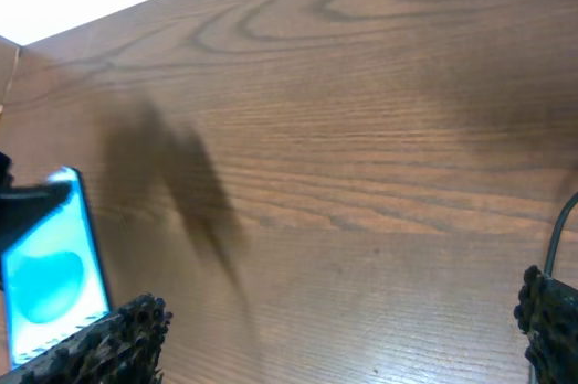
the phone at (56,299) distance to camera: 10.5 in.
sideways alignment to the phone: Left 8.0 in.
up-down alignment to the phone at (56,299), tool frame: Down 4.7 in.
